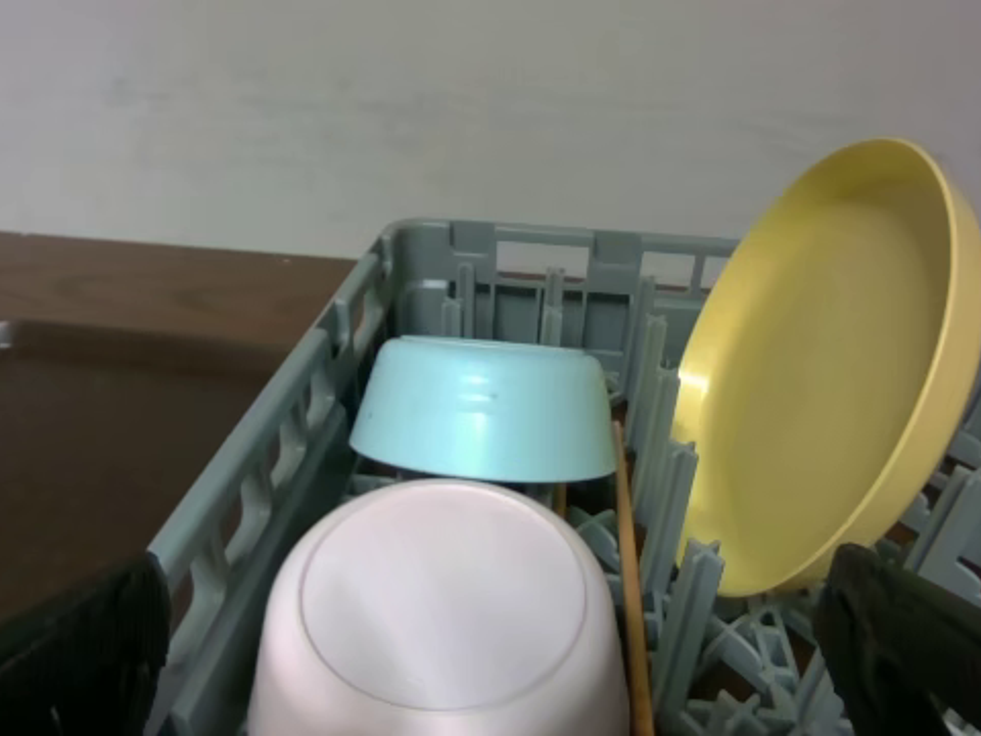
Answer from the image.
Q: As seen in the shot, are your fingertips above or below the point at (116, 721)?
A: Above.
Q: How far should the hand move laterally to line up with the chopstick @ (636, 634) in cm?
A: 6.0 cm to the right.
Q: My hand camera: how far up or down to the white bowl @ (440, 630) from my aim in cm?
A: 6.5 cm down.
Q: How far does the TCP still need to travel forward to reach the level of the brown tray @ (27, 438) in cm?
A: 25.7 cm.
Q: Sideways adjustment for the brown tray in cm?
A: 26.7 cm to the left.
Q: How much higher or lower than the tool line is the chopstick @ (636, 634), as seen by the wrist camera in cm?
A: 13.5 cm down.
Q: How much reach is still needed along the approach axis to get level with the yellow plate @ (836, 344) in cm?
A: 17.4 cm.
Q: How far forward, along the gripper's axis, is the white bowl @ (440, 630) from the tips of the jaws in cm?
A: 5.8 cm.
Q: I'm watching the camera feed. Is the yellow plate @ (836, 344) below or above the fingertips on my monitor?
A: Above.
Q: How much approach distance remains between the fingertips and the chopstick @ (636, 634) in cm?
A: 12.2 cm.
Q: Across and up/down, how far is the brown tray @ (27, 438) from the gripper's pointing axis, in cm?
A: 26.7 cm to the left, then 12.7 cm down.
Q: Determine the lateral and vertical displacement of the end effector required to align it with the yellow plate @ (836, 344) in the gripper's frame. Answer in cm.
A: 14.1 cm to the right, then 3.1 cm down.
